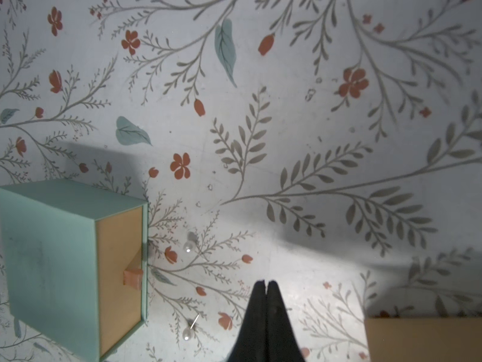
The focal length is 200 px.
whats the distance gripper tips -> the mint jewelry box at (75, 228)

4.5 in.

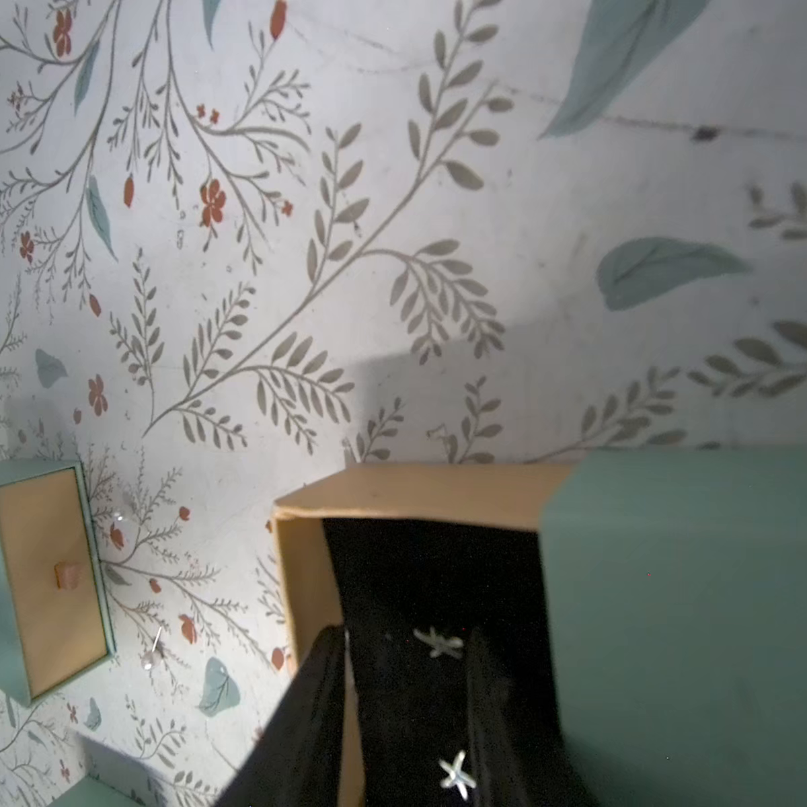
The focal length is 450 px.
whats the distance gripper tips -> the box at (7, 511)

7.7 in.

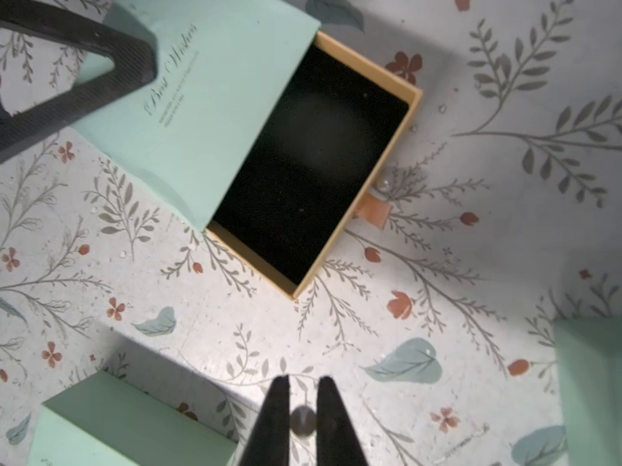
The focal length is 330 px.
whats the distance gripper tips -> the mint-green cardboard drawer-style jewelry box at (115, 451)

4.3 in.

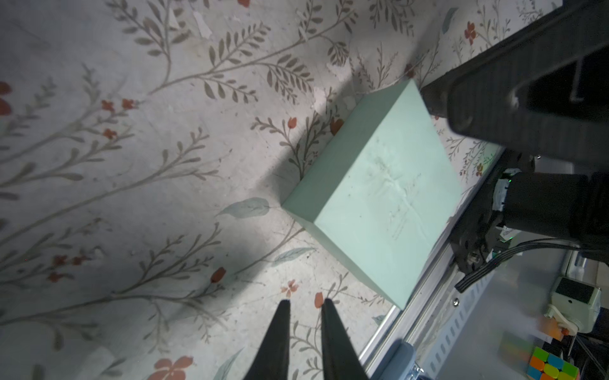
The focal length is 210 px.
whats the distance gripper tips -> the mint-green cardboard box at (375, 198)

2.4 in.

